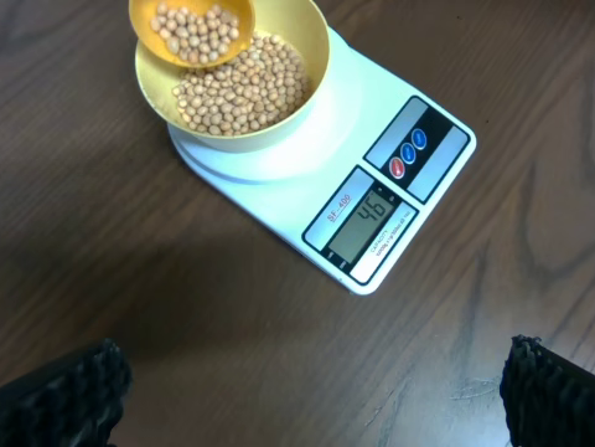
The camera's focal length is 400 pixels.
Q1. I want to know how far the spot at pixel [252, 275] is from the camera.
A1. 11 inches

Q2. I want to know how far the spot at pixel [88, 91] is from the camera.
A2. 13 inches

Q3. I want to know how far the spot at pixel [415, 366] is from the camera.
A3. 10 inches

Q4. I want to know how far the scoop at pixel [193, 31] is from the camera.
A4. 10 inches

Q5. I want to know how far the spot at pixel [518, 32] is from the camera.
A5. 13 inches

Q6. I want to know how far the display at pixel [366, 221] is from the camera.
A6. 11 inches

